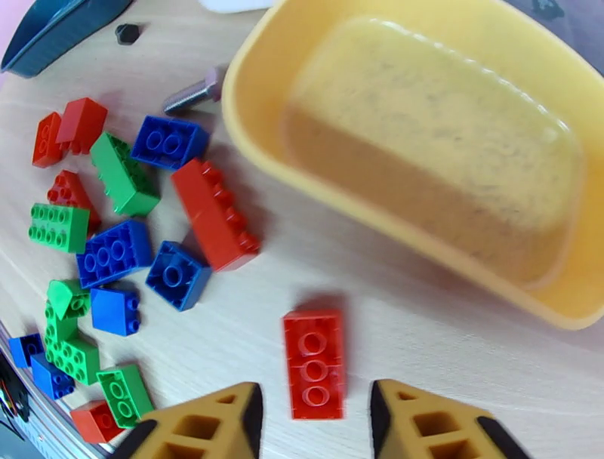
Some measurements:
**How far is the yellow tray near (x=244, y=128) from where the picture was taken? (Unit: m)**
0.133

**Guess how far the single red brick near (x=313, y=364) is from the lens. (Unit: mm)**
166

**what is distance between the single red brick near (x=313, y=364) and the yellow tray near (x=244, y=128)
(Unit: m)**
0.127

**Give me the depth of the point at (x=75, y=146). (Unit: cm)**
19.7

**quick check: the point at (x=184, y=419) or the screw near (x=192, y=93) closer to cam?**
point at (x=184, y=419)

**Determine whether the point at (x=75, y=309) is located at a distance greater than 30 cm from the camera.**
no

